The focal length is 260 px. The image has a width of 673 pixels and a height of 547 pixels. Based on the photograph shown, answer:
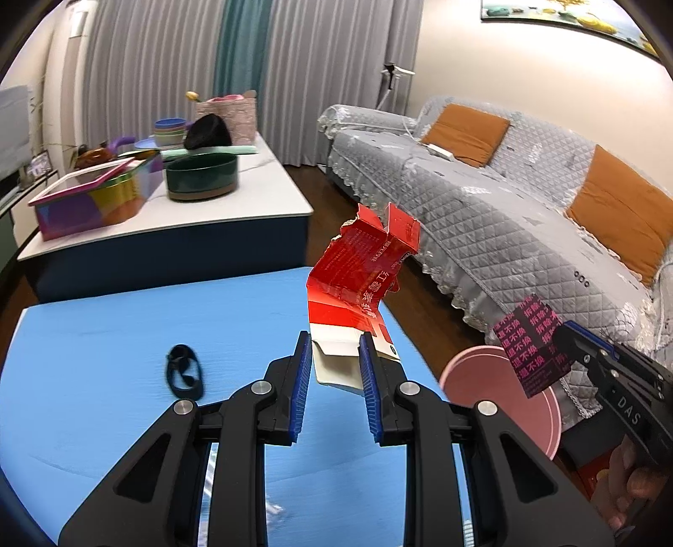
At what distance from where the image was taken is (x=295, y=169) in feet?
6.81

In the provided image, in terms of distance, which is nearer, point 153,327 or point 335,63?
point 153,327

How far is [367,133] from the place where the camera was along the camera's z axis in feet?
4.90

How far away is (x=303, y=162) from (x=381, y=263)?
88.08 inches

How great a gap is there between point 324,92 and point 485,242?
191.1 cm

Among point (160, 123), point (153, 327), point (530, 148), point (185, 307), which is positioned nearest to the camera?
point (153, 327)

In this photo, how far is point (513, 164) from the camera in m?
1.06

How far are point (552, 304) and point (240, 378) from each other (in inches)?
25.81

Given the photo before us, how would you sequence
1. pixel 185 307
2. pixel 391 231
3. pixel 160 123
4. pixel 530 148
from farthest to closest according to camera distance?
pixel 530 148 → pixel 160 123 → pixel 185 307 → pixel 391 231

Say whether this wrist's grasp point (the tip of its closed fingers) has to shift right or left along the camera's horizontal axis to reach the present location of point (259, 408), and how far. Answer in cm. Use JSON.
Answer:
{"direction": "left", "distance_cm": 2.4}

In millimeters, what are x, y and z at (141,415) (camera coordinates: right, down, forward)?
(-212, 153, 189)

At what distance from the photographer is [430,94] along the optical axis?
5.574 feet

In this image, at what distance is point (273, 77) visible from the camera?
1567 mm

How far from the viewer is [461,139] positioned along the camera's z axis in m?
1.22

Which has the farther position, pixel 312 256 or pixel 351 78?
pixel 351 78

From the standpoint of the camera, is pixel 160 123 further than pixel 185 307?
Yes

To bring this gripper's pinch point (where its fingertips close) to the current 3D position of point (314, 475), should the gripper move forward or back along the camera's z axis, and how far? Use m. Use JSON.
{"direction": "forward", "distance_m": 0.056}

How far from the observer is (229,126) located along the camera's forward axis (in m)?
0.70

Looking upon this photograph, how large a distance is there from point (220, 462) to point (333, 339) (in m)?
0.09

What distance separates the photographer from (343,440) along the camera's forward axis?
219 mm

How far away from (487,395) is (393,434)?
48.5 cm

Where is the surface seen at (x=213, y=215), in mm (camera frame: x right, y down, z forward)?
(-182, -86, 343)

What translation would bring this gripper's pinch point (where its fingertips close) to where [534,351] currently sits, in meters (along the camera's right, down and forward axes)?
(0.154, 0.026, 0.021)

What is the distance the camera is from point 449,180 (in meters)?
0.76

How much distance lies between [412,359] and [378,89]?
2421mm

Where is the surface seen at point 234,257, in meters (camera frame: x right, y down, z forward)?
(-0.158, -0.026, 0.378)

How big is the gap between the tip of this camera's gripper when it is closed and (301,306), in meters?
0.24
